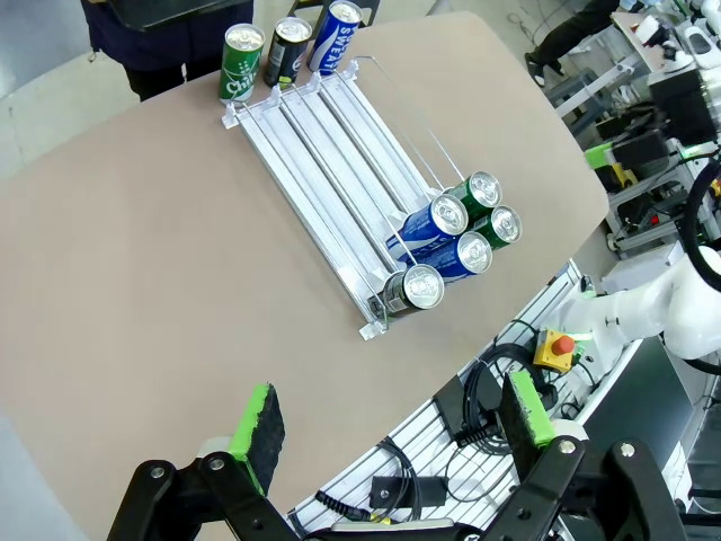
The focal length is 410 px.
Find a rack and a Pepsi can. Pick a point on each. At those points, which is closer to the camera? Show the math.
Rack: pixel (346, 175), depth ≈ 59.5 cm
Pepsi can: pixel (429, 228), depth ≈ 48.3 cm
Depths: 48.3 < 59.5
Closer to the camera: Pepsi can
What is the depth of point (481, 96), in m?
0.758
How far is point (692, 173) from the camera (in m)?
1.507
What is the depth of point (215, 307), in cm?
49.4
